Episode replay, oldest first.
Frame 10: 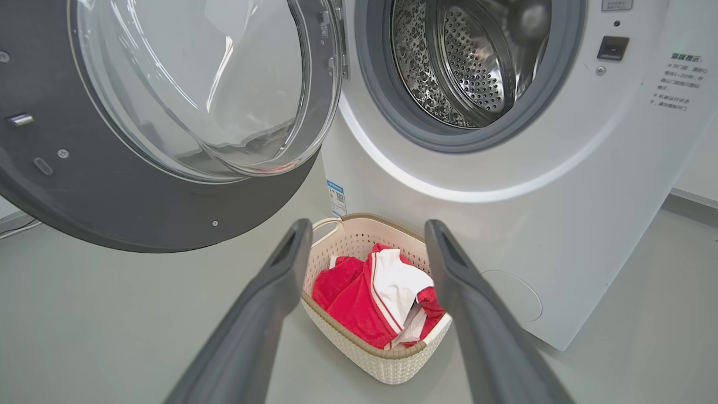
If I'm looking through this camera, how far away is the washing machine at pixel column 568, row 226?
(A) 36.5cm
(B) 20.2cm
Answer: A
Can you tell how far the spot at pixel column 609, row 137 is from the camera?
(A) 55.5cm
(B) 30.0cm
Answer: B
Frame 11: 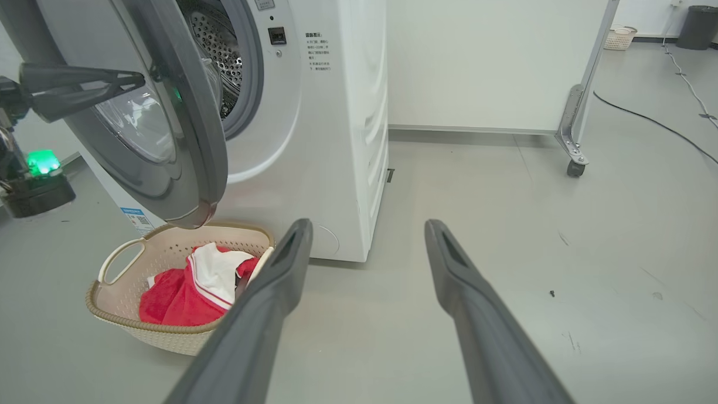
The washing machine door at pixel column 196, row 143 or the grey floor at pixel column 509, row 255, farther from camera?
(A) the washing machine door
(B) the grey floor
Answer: B
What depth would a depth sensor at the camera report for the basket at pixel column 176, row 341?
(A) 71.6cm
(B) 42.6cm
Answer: B
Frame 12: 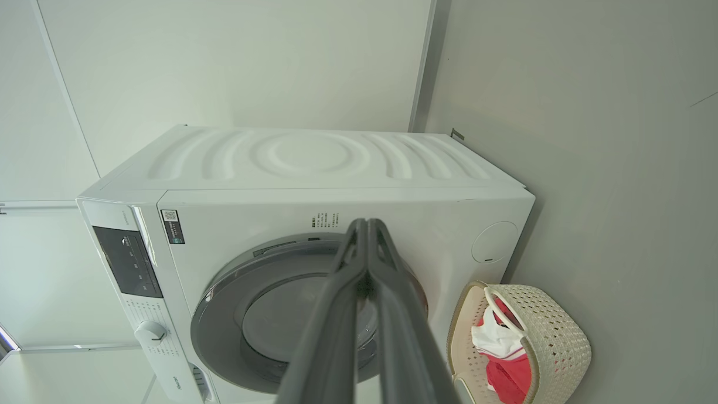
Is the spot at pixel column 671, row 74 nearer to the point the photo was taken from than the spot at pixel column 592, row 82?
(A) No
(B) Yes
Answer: B
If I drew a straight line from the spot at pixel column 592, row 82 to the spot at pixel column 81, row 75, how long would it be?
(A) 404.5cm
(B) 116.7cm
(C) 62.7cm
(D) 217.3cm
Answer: B
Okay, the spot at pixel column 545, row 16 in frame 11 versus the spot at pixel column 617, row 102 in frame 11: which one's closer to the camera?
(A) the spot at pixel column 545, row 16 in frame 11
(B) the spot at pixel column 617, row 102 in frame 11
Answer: A
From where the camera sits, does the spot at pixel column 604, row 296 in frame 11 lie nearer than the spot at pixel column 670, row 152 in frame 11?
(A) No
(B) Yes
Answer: B
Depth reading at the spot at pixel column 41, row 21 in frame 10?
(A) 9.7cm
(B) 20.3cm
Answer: B
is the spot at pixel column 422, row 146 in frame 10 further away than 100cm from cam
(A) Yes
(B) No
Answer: B
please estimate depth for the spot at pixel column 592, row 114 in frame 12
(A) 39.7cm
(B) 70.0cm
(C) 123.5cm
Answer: A
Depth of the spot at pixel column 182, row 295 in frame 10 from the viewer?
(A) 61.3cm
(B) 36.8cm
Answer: A
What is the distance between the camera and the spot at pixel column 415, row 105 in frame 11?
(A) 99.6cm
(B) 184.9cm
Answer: A
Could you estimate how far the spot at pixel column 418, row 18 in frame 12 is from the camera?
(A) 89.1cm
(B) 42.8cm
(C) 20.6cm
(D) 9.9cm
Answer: A
